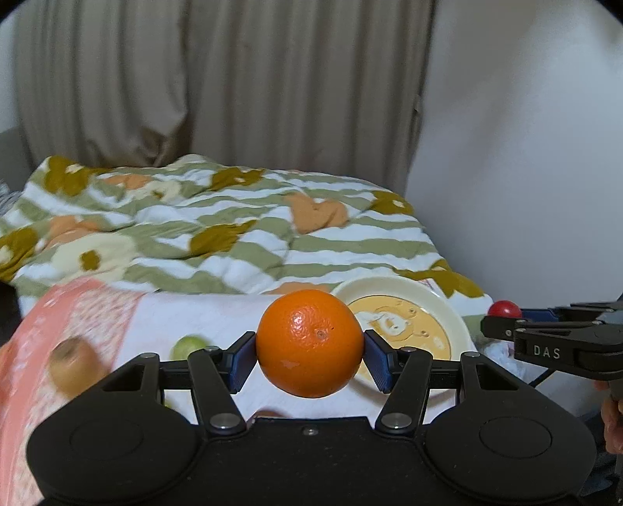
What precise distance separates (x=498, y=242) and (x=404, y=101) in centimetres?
83.4

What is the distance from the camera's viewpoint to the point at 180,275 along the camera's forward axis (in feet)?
2.191

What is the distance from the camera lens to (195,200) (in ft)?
3.199

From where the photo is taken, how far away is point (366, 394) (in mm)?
301

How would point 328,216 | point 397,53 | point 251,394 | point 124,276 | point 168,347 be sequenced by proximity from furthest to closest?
point 397,53
point 328,216
point 124,276
point 168,347
point 251,394

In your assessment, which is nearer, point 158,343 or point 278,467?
point 278,467

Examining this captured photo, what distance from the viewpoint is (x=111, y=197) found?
0.833m

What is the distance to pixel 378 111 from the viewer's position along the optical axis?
4.105 ft

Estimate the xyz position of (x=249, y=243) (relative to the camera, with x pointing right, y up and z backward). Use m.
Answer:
(-0.157, 0.072, -0.726)

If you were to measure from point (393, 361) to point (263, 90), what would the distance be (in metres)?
1.365

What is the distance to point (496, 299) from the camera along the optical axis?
2.620 ft

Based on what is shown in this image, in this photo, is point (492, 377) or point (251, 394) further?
point (251, 394)

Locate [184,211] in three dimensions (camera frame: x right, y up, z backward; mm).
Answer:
(-415, 194, -876)

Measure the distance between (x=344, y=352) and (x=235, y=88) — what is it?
1.372m

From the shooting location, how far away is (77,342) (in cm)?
22.5

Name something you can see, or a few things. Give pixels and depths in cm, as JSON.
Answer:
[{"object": "plate", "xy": [456, 323], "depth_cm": 36.6}, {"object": "brown fruit", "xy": [72, 364], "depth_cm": 20.4}]

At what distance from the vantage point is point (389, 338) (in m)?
0.360

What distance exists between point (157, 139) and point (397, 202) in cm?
111.5
